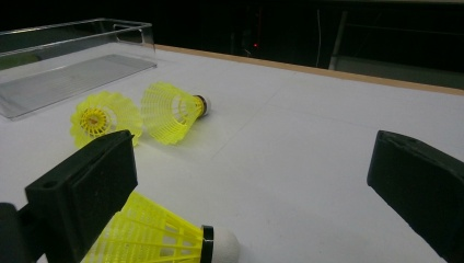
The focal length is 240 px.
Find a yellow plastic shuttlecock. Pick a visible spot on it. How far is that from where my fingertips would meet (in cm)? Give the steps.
Where the fingertips would meet: at (248, 139), depth: about 11.0 cm
Yellow plastic shuttlecock: at (173, 107), depth: about 28.1 cm
Forward = object depth - fingertip depth = 28.1 - 11.0 = 17.1 cm
Right of the fingertips: about -7.5 cm
Down from the fingertips: about -3.2 cm
Total distance = sqrt(forward^2 + right^2 + down^2) = sqrt(17.1^2 + (-7.5)^2 + (-3.2)^2) = 18.9 cm
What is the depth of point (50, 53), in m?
0.302
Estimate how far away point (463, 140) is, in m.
0.261
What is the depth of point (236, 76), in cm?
42.2
